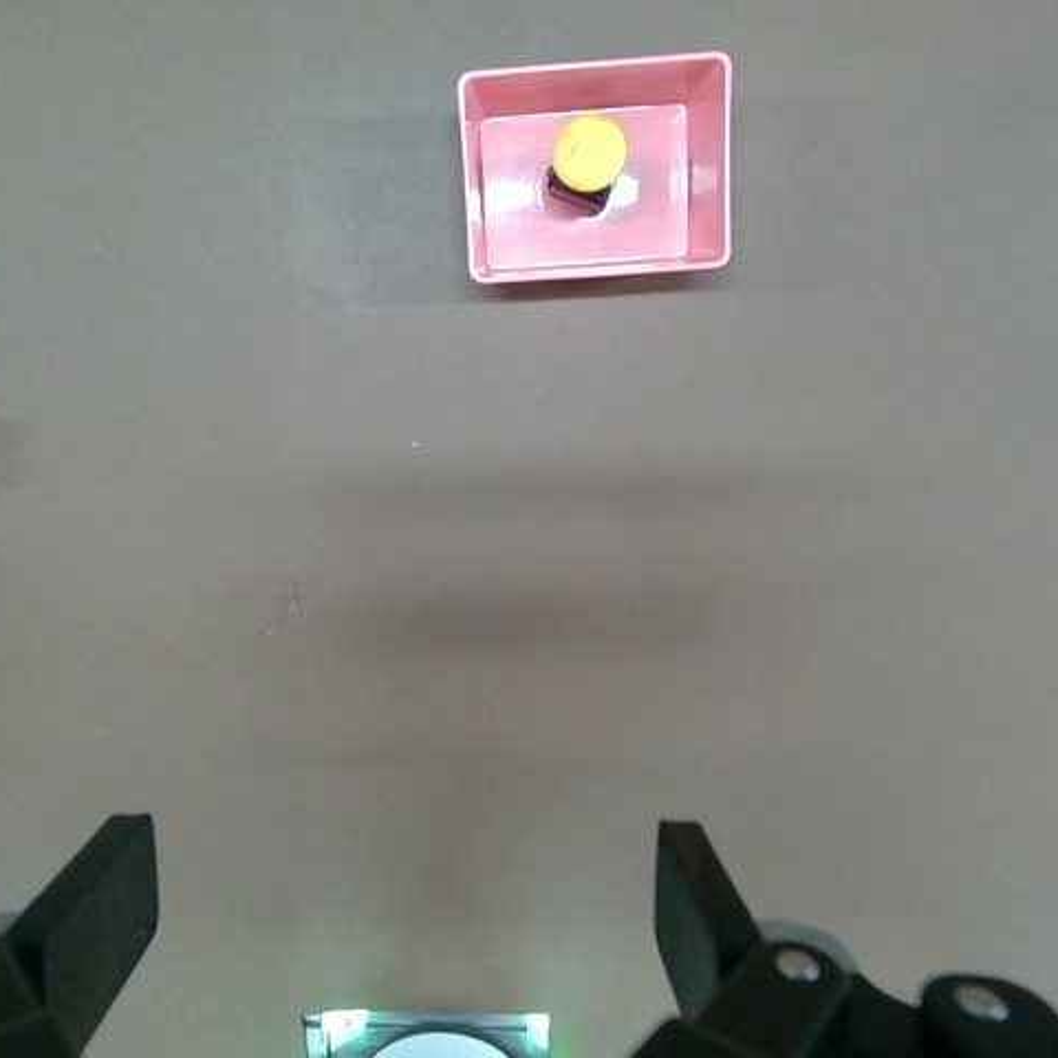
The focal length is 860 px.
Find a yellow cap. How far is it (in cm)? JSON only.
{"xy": [589, 144], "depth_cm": 44.3}
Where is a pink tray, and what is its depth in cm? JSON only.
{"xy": [664, 221], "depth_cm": 52.4}
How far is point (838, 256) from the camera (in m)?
0.53
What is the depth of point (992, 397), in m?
0.54
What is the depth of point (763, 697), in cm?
59.9
